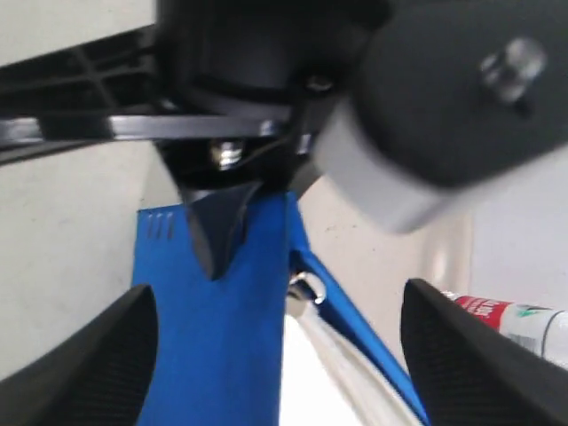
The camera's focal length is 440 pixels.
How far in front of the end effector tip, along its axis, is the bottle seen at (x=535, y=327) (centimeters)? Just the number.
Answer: 17.5
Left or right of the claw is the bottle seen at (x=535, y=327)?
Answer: right
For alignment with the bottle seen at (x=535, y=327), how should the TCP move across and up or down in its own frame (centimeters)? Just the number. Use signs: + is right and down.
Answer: (19.5, 14.0)
